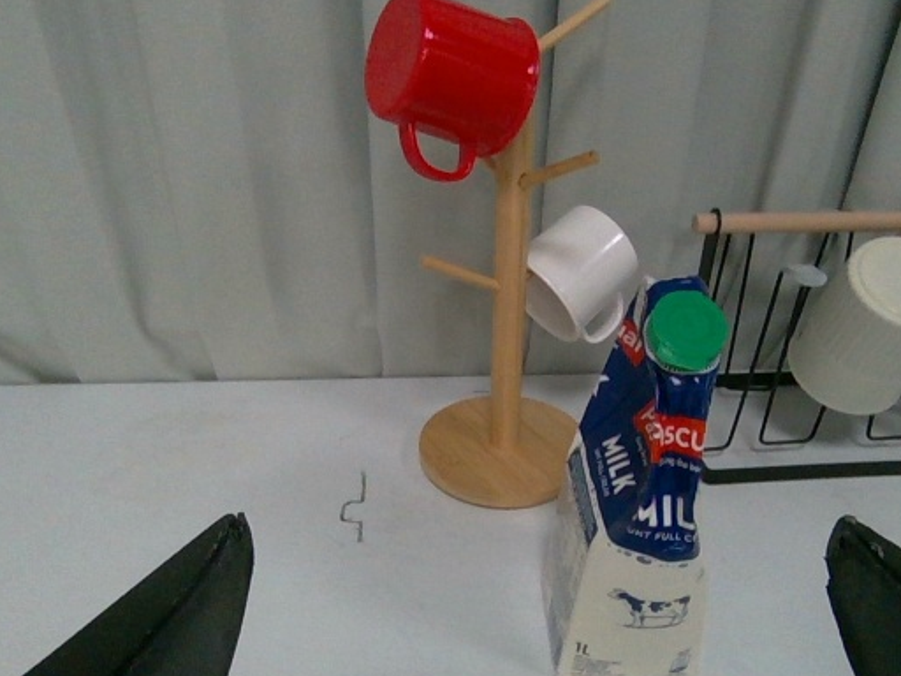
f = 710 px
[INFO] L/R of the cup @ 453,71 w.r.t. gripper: Left
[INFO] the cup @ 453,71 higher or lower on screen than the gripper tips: Higher
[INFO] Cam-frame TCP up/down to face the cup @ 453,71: Up
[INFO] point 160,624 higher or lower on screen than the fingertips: Lower
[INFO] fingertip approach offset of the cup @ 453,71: 283 mm
